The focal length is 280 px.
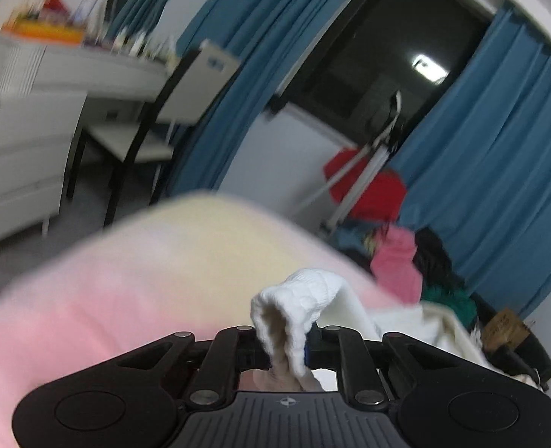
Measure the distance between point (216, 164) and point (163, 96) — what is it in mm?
790

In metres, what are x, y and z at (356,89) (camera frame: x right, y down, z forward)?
(0.487, -0.844, 1.571)

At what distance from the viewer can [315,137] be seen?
5.322 feet

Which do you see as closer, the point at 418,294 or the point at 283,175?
the point at 418,294

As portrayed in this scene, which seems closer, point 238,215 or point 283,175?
point 238,215

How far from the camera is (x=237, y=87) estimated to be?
1.523 m

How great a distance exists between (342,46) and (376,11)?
0.377m

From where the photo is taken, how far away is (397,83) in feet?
4.857

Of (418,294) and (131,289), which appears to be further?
(418,294)

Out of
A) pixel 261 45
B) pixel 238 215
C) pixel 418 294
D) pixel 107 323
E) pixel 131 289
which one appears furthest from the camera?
pixel 261 45

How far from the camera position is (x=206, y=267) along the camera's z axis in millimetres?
352

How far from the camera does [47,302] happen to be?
0.620 feet

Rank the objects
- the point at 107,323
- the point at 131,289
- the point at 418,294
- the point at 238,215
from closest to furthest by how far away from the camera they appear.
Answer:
1. the point at 107,323
2. the point at 131,289
3. the point at 238,215
4. the point at 418,294

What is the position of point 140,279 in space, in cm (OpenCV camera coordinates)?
(-14.5, 5.7, 27.7)

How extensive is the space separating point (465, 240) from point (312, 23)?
161.6cm

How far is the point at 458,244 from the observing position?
1537 millimetres

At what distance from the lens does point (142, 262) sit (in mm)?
302

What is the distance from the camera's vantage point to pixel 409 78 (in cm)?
144.5

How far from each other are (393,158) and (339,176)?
510mm

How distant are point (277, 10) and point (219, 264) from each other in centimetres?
165.5

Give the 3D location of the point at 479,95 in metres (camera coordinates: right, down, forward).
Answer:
(1.171, -0.786, 1.216)

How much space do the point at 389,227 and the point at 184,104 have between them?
1.143 m

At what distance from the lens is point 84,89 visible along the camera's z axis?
743 mm
